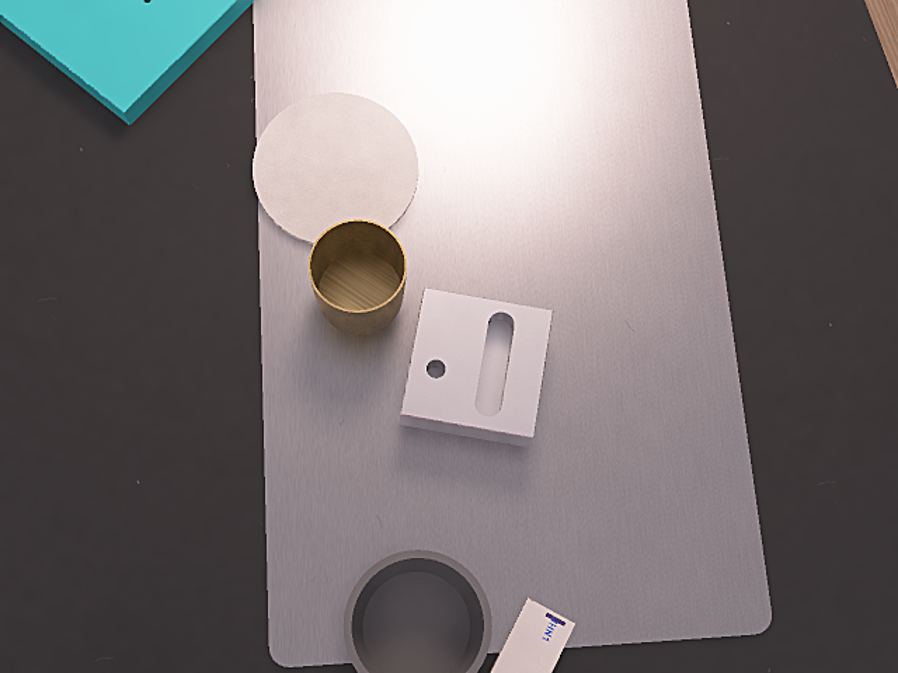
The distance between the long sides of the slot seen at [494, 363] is 1.4cm.
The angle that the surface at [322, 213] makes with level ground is 0°.
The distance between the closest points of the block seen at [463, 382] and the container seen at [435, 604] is 6.7cm.
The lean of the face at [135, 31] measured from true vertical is 90°.
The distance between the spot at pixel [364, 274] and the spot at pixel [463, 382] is 8.9cm.
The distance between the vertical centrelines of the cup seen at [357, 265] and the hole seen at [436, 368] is 6.4cm.
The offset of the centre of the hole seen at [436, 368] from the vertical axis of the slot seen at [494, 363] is 3.1cm.
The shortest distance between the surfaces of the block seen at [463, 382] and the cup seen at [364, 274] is 1.0cm.
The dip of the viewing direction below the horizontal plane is 74°.
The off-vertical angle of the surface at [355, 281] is 90°.
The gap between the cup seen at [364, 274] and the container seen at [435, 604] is 12.1cm.
